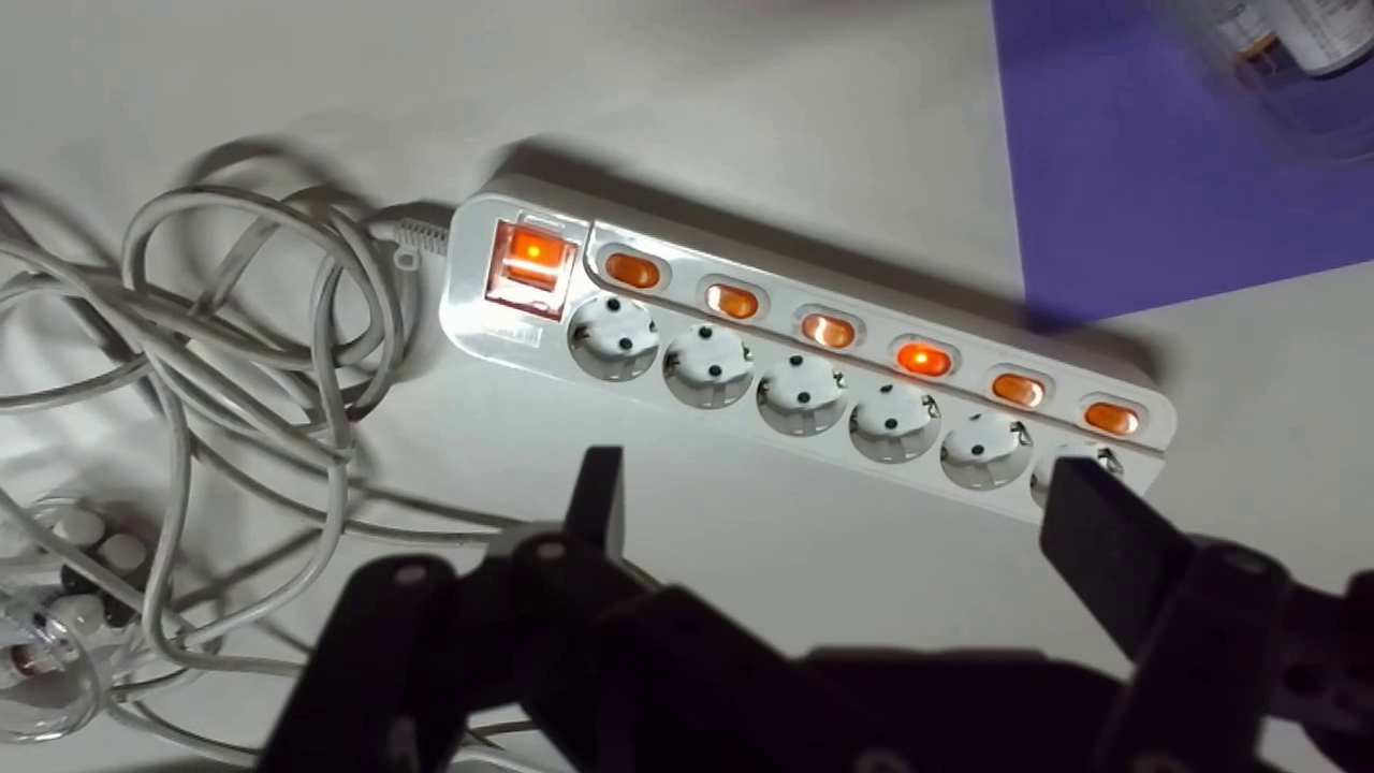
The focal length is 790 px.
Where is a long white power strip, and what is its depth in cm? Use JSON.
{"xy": [603, 296], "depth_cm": 32.3}
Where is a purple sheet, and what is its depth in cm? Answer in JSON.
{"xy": [1175, 210], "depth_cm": 32.8}
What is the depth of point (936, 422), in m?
0.345
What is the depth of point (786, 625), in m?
0.447
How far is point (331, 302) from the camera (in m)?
0.377
